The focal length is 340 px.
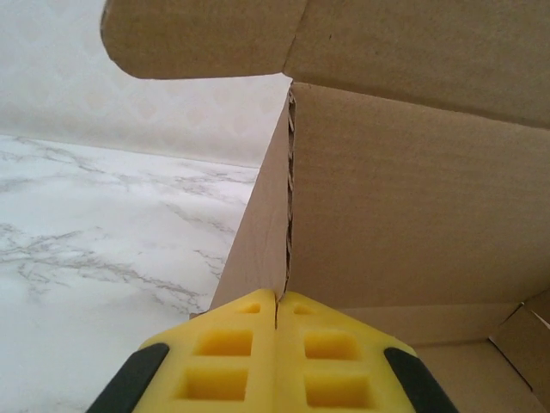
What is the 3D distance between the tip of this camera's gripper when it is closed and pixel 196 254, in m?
0.235

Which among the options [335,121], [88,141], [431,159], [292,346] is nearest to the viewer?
[292,346]

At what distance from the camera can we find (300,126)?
9.6 centimetres

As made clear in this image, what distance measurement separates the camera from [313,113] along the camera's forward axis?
0.094m

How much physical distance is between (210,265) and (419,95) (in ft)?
0.818

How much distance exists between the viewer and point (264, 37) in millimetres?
74

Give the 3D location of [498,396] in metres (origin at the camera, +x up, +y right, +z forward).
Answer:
(-0.147, 0.173, 0.257)

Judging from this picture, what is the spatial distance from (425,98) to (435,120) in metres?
0.011

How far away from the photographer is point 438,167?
12.6cm

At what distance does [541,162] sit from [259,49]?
0.434 ft

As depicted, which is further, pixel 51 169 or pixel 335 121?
pixel 51 169

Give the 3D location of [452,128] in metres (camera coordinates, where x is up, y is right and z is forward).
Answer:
(0.026, 0.061, 0.114)

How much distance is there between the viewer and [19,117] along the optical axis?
430mm

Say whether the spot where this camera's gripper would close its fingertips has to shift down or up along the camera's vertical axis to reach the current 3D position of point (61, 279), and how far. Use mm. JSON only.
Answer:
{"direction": "down", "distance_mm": 28}

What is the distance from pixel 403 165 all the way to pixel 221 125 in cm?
39.1

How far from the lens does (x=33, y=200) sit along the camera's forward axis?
32.6 centimetres

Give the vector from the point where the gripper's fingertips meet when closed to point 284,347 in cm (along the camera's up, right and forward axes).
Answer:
(0.3, 0.1, -3.2)

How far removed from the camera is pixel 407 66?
92mm

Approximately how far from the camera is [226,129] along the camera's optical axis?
0.484 m

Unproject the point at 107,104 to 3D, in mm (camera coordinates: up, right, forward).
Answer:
(132, -218, 438)

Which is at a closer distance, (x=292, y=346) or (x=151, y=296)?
(x=292, y=346)

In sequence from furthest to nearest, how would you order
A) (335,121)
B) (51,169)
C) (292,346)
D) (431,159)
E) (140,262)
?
1. (51,169)
2. (140,262)
3. (431,159)
4. (335,121)
5. (292,346)

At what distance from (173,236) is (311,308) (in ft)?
0.894

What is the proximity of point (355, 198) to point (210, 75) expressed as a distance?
2.86 inches

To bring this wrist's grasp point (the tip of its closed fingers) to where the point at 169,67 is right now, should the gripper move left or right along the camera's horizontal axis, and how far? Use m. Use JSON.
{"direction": "left", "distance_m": 0.024}

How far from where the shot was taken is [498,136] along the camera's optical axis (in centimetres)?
12.2

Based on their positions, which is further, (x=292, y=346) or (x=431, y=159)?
(x=431, y=159)
